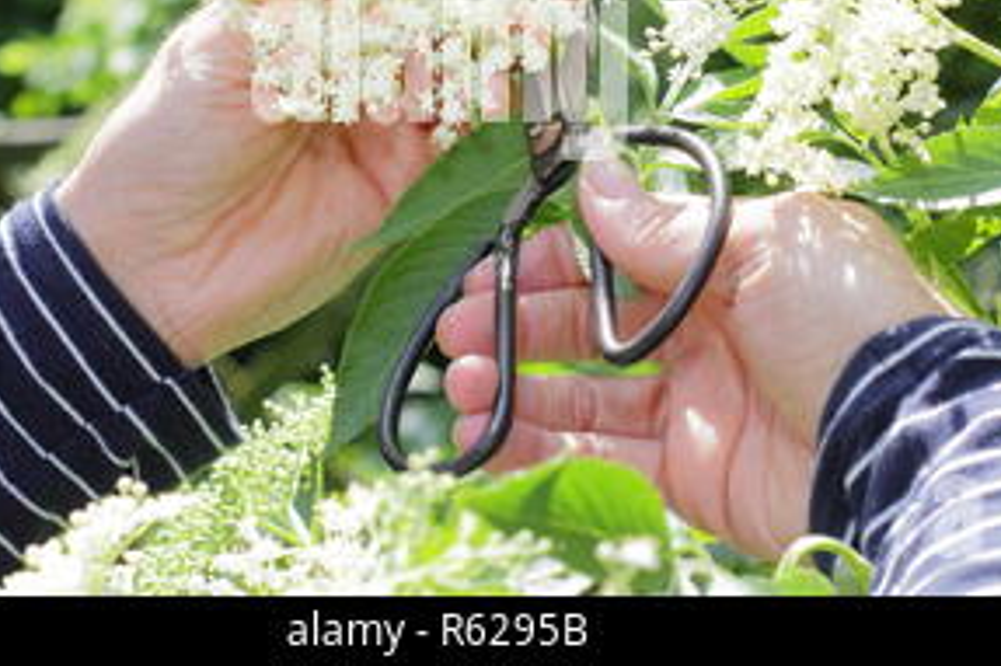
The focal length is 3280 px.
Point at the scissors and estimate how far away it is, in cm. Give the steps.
Pixel: (503, 249)
Edges: (406, 468), (640, 127)
Size in pixels = sqrt((640 - 406)**2 + (468 - 127)**2) = 414 px
Physical size ~ 13.9 cm
Distance = focal length * physical size / size in pixels = 3280 * 13.9 / 414 = 110.1 cm
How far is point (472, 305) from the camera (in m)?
1.104
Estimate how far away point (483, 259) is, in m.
1.109
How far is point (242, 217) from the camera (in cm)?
127.3
